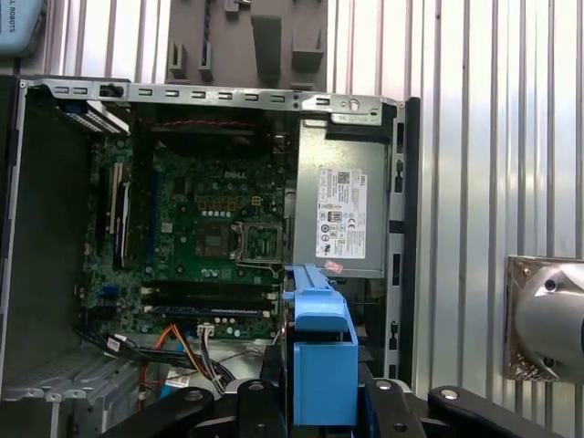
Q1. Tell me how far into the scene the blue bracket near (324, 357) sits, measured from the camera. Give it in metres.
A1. 0.118 metres

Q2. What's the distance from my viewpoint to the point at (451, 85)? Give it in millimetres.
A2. 488 millimetres

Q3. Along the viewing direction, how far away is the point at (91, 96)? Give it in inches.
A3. 11.6 inches

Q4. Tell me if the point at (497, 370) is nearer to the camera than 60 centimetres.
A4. Yes

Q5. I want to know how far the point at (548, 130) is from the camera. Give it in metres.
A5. 0.488 metres

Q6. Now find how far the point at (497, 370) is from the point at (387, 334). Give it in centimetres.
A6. 27.8 centimetres

